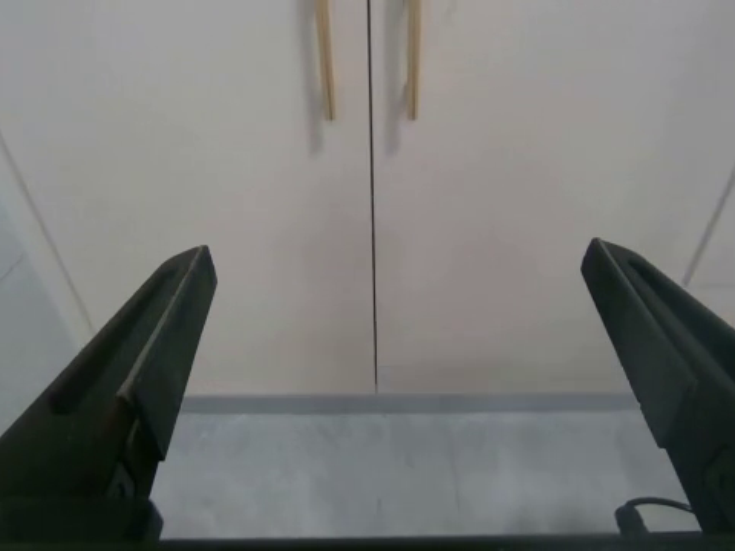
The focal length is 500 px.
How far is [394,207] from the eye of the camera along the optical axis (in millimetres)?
581

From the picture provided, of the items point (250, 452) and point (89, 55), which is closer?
point (89, 55)

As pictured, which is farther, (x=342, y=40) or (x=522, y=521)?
(x=522, y=521)

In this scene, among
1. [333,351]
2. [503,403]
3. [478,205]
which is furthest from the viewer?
[503,403]

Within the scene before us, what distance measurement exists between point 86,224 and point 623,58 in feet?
2.02

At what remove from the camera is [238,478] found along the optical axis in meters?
0.82

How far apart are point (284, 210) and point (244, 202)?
0.05 meters

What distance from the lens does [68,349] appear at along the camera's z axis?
0.71 meters

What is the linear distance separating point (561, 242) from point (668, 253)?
13.9cm

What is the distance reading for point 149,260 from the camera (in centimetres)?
63.4

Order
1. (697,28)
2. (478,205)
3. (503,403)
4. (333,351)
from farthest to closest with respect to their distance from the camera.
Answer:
(503,403)
(333,351)
(478,205)
(697,28)

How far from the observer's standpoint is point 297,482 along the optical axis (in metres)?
0.81

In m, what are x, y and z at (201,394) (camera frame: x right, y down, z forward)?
(-0.267, 0.191, 0.798)

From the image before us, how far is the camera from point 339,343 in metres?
0.72

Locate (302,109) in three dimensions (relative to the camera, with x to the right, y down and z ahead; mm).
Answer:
(-66, -169, 510)

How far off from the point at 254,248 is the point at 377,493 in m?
0.45

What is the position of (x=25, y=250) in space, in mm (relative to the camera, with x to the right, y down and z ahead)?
(-431, -32, 621)

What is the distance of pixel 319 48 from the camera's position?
18.52 inches

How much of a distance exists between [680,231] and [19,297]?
2.670ft

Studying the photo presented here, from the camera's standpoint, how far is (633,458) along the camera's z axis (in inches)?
32.39

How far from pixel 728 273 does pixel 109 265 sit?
0.80 meters

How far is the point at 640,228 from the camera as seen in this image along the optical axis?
0.60 m

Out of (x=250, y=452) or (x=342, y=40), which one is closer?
(x=342, y=40)
